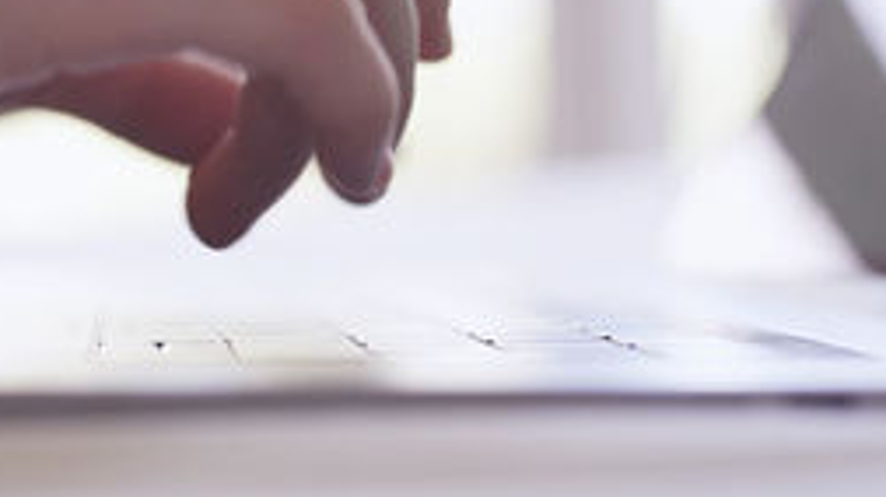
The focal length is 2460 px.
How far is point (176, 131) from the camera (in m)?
0.468
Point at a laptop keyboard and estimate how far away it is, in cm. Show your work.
Location: (443, 341)
Opposite edges: (92, 341), (849, 355)
Size in the image = √((849 − 92)² + (355 − 341)²) = 757 px
Actual size ≈ 11.5 cm
Depth = focal length × actual size ÷ size in the image = 2460 × 11.5 ÷ 757 = 37.4 cm
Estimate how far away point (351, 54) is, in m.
0.377
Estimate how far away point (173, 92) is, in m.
0.468
